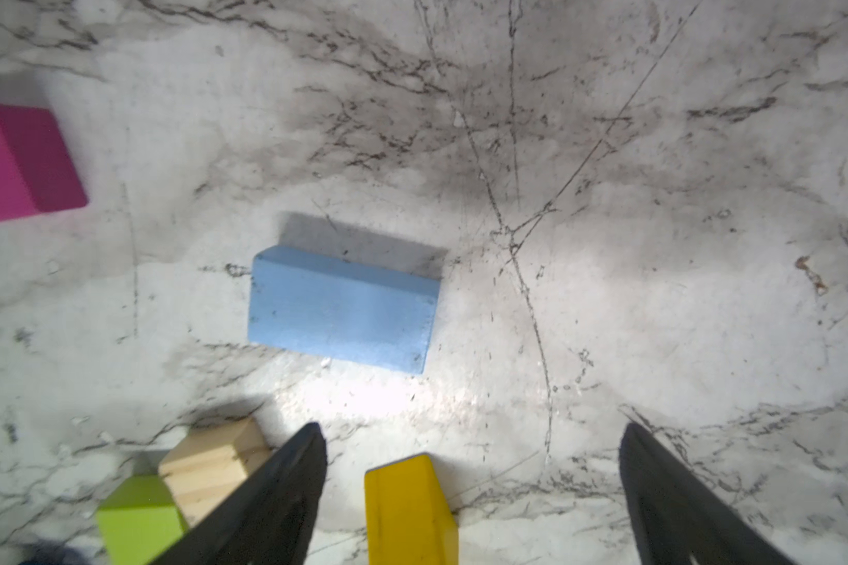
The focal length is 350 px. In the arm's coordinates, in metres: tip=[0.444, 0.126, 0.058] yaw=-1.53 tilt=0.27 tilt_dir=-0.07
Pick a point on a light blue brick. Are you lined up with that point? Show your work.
Light blue brick: pixel (344, 314)
Going straight down, the gripper lands at: (467, 361)
Offset right in the image ~ -0.041 m
Offset up in the image ~ 0.025 m
Image right, in the arm's axes = (cos(yaw), sin(yaw)) = (cos(-1.53), sin(-1.53)) = (0.041, -0.999)
Image up, in the arm's axes = (-sin(yaw), cos(yaw)) = (0.999, 0.041)
Move = offset right * image right + offset up * image up = -0.041 * (0.041, -0.999) + 0.025 * (0.999, 0.041) = (0.023, 0.042) m
Target = tip + move = (0.444, 0.126) + (0.023, 0.042) = (0.467, 0.168) m
Length of the move = sqrt(0.023**2 + 0.042**2) = 0.048 m
Lined up (within 0.02 m)? 0.048 >= 0.02, so no
